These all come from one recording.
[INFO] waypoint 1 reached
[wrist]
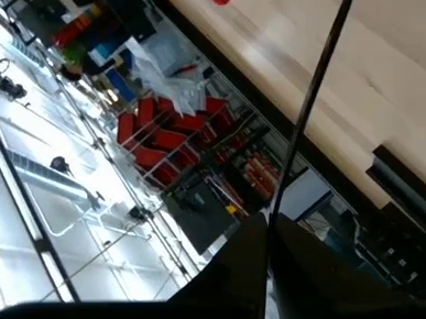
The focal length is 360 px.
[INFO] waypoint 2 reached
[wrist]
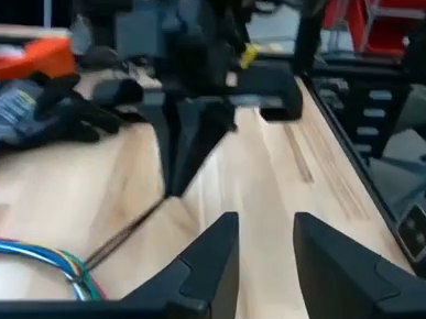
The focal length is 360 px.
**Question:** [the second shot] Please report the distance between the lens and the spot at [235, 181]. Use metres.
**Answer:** ~0.42 m

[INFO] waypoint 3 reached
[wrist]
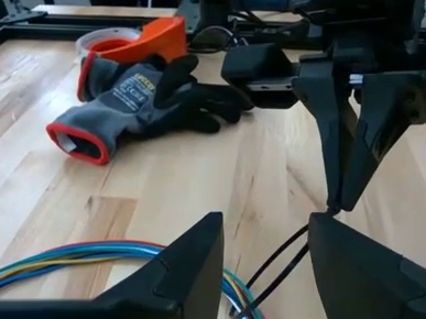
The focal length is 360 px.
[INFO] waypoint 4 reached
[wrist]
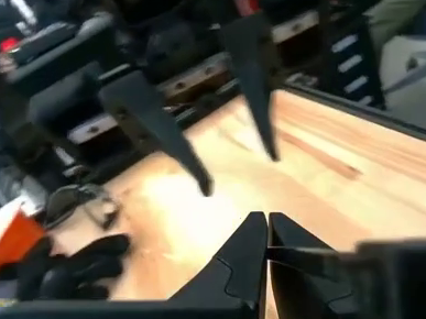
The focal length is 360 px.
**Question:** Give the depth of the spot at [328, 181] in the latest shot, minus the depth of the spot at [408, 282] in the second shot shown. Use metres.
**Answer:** 0.28 m

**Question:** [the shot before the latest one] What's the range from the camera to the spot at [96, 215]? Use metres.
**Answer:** ~0.33 m

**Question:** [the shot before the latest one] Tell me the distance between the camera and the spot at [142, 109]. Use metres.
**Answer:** ~0.42 m

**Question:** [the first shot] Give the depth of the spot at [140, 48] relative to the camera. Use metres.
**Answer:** ~1.80 m

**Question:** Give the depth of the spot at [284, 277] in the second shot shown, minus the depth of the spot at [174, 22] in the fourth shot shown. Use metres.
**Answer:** 0.10 m

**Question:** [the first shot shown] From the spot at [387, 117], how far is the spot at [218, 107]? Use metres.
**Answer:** ~3.39 m

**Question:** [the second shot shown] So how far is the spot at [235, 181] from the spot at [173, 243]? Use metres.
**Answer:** ~0.11 m

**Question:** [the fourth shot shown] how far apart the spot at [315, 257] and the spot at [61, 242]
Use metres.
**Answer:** ~0.49 m

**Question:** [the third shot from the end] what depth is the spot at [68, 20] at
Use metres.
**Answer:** ~1.05 m

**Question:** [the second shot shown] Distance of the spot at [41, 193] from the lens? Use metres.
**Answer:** ~0.38 m

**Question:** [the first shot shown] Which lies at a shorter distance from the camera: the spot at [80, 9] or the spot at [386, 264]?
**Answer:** the spot at [386, 264]

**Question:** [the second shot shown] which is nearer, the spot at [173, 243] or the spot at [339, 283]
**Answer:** the spot at [339, 283]

